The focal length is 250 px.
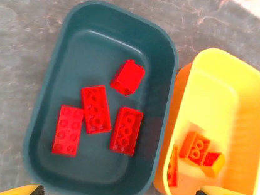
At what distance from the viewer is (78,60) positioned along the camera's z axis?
0.36 m

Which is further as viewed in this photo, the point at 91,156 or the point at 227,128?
the point at 227,128

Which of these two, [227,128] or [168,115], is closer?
[168,115]

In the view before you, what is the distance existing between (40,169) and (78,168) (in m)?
0.06

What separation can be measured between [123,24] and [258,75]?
9.16 inches

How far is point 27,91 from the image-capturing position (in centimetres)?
33.0

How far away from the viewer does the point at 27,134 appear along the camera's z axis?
0.26 metres

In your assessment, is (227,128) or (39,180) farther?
(227,128)

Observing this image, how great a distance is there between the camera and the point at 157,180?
0.33 m

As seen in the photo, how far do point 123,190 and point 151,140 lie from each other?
76 mm

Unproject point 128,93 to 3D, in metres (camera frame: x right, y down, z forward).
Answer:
(-0.003, -0.006, 0.366)

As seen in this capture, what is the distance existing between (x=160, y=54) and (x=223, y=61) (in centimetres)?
10.8

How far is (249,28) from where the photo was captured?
0.52 m

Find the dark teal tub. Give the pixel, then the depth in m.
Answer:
(88, 49), 0.371 m

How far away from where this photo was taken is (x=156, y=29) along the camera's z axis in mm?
351

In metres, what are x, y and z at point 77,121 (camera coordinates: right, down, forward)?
(-0.071, 0.033, 0.328)

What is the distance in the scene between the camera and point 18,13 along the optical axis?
0.34m

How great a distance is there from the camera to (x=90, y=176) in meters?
0.34
